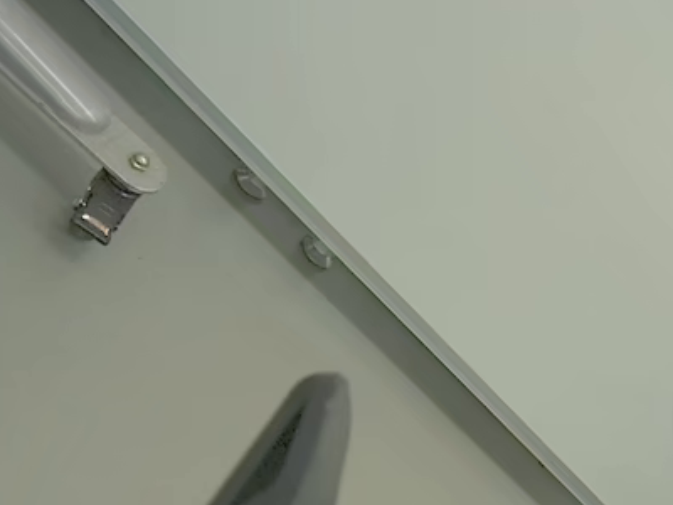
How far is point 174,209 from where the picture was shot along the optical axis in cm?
76.9

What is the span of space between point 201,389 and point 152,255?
0.405ft

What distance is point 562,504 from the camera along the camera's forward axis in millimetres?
928

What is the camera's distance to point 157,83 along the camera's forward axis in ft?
2.652

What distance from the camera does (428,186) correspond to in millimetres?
714

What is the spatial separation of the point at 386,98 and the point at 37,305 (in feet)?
1.001

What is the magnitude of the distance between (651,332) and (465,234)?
0.630 ft

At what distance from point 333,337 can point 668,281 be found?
324mm

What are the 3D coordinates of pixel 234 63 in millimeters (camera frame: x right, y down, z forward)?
(-77, -153, 720)

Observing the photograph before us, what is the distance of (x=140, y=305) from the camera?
68.9 cm

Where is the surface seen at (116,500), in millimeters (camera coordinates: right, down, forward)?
(-148, 171, 584)

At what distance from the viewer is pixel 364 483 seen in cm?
73.0

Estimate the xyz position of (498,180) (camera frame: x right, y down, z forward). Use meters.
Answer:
(0.138, -0.061, 0.689)

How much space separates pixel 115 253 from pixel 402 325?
28.3cm

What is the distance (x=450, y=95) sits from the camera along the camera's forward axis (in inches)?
26.21

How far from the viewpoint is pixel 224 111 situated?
0.748m

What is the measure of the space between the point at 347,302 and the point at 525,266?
8.27 inches

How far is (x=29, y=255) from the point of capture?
650 millimetres
